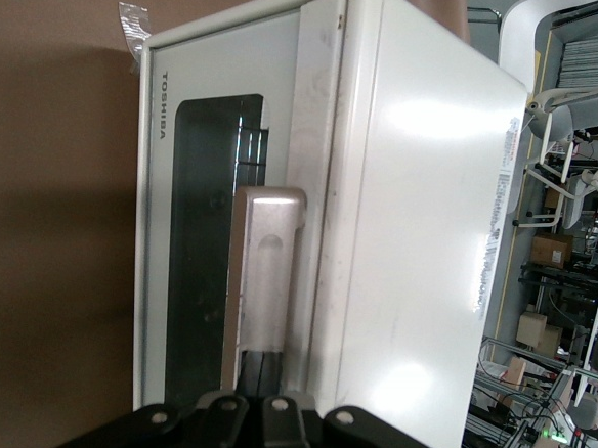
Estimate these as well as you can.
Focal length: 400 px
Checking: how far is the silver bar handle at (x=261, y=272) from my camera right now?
Around 0.148 m

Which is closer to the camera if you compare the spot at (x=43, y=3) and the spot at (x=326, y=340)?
The spot at (x=326, y=340)

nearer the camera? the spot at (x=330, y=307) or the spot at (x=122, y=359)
The spot at (x=330, y=307)

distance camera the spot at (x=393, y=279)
Around 0.186 m

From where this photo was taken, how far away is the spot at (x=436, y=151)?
Around 0.196 m

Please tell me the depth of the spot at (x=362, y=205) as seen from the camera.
Around 0.159 m

